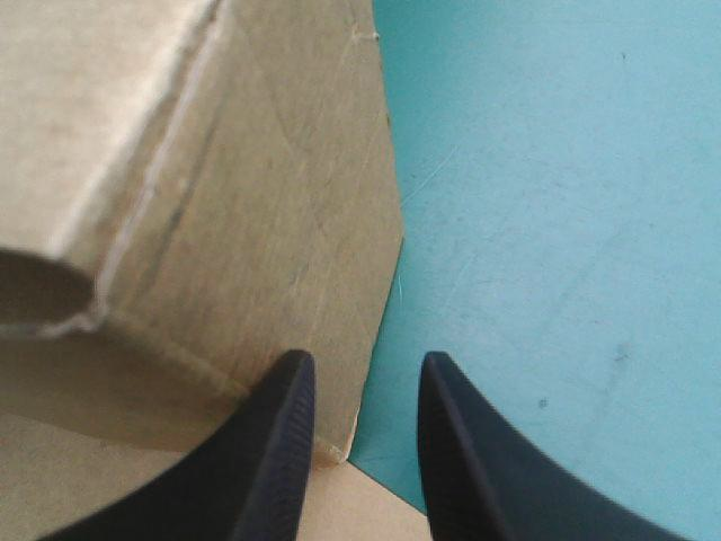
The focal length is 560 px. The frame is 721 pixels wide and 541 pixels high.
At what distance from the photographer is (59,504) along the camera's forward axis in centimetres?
24.2

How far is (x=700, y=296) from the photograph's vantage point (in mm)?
232

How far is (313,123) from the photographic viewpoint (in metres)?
0.110

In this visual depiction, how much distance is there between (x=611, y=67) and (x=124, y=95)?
0.861 ft

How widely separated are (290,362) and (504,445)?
4.5cm

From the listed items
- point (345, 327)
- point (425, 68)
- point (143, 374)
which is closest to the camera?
point (143, 374)

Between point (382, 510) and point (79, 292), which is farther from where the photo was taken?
point (382, 510)

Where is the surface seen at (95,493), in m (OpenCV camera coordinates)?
(-0.113, 0.107, 0.241)

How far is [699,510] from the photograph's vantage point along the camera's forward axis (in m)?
0.209

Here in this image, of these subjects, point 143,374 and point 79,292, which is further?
point 143,374

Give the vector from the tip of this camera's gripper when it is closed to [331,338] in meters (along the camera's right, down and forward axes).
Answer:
(-0.009, -0.004, 0.041)

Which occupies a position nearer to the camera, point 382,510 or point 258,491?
point 258,491

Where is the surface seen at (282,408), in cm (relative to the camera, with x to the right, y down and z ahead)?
(-1.3, 2.7, 9.1)

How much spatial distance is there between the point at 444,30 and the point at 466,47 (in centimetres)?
1.6

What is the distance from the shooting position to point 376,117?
6.07 inches

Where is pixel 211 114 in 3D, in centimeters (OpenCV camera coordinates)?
(-2.0, -1.7, 7.4)

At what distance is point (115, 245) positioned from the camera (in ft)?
0.208

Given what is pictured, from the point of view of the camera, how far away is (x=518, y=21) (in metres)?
0.287

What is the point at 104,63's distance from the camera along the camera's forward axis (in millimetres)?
68

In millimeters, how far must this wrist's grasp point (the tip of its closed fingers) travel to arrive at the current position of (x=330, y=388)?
56

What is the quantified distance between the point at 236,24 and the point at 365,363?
0.568ft

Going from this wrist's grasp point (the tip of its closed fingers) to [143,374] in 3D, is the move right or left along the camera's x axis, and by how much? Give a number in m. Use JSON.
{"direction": "left", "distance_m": 0.035}

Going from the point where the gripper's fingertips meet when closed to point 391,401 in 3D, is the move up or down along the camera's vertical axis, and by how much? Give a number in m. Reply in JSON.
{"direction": "down", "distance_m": 0.035}

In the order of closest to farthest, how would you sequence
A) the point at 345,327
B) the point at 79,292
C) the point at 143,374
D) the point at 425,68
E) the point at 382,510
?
1. the point at 79,292
2. the point at 143,374
3. the point at 345,327
4. the point at 382,510
5. the point at 425,68

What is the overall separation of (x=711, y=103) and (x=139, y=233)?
276 millimetres

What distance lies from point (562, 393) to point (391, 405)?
0.230 ft

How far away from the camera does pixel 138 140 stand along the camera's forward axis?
0.212ft
